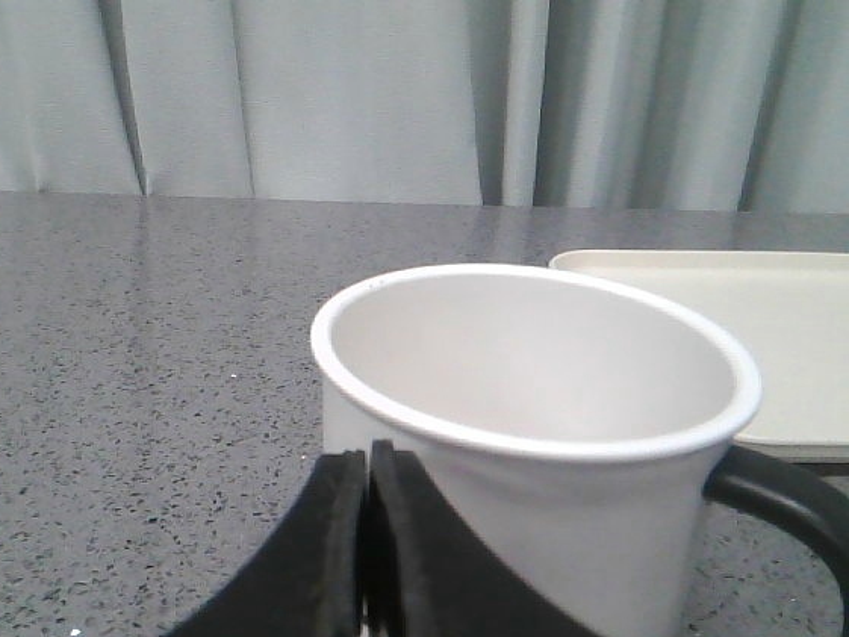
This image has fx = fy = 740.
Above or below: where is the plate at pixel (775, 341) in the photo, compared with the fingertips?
above
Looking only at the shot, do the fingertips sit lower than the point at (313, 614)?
no
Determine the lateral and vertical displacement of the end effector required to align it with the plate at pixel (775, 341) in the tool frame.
right 20.7cm, then down 6.3cm
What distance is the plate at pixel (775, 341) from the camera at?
37.3cm
